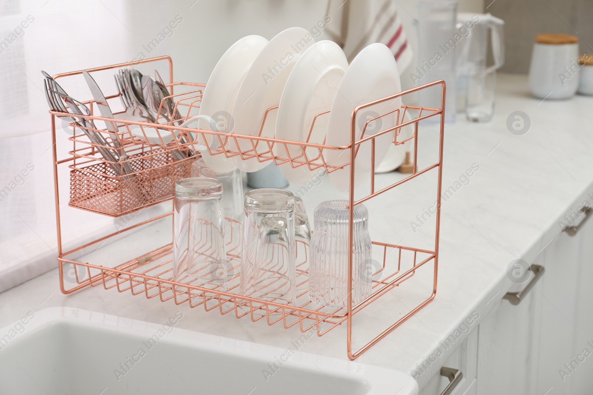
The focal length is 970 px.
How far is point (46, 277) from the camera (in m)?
1.340
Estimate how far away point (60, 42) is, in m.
1.348
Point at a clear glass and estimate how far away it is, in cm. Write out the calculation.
Location: (269, 246)
Edges: (263, 313), (268, 188)
Size in the image = sqrt((268 - 263)^2 + (313 - 188)^2) = 125 px
Real size ≈ 14.9 cm
Depth = focal length * real size / size in the image = 970 * 14.9 / 125 = 115.6 cm
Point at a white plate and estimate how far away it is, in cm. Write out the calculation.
Location: (358, 92)
Edges: (343, 189), (381, 44)
Size in the image = sqrt((381 - 343)^2 + (189 - 44)^2) = 150 px
Real size ≈ 17.2 cm
Depth = focal length * real size / size in the image = 970 * 17.2 / 150 = 111.2 cm
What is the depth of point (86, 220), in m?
1.450
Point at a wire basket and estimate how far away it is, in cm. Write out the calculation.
Location: (127, 187)
Edges: (70, 196), (190, 168)
Size in the image = sqrt((190 - 70)^2 + (196 - 168)^2) = 123 px
Real size ≈ 15.7 cm
Depth = focal length * real size / size in the image = 970 * 15.7 / 123 = 123.8 cm
